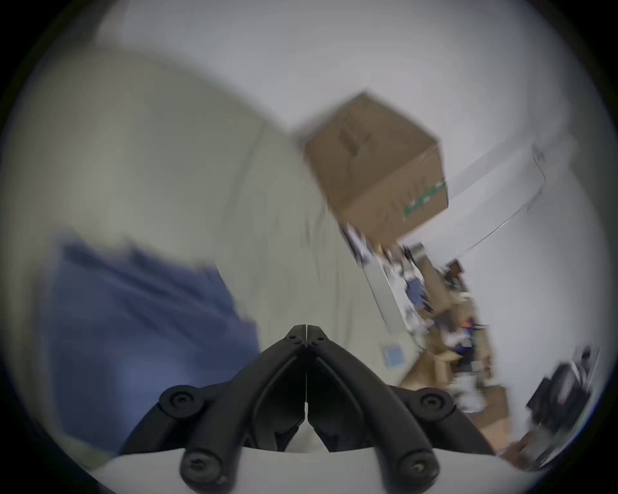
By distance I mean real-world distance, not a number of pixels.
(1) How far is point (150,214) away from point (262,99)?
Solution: 89.9 cm
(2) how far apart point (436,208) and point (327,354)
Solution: 95.5 cm
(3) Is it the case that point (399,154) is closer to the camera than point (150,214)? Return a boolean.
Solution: False
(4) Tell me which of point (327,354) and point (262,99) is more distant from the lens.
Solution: Point (262,99)
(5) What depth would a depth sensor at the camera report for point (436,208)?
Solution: 75.6 cm
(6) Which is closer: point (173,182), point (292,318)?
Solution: Point (173,182)
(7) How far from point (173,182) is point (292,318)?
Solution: 23.8 cm
